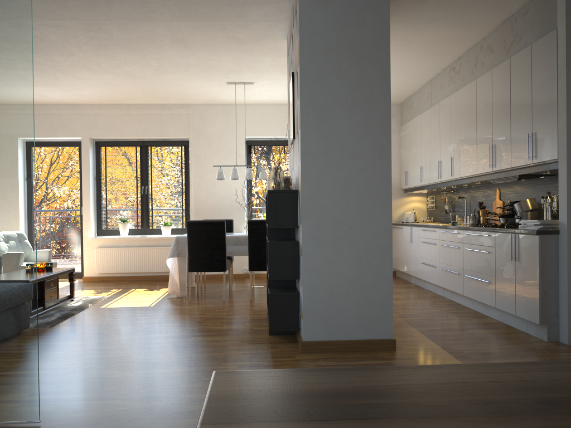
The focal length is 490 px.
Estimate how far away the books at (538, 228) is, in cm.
401.9
